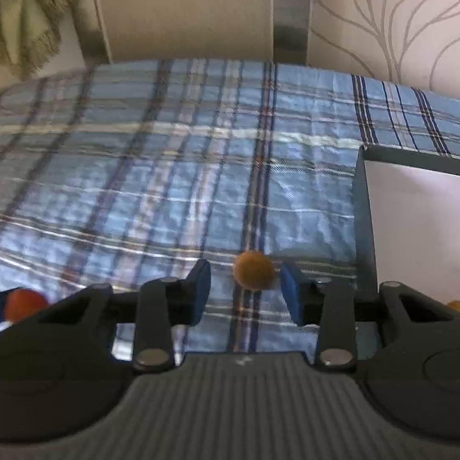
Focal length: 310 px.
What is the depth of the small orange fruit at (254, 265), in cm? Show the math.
Actual size: about 2.5 cm
Opposite edges: (254, 250), (254, 291)
Size in the image = 291 - 250 = 41 px
Distance = focal length * actual size / size in the image = 310 * 2.5 / 41 = 18.9 cm
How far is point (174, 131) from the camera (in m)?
0.31
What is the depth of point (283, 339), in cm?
16.4
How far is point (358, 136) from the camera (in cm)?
29.7
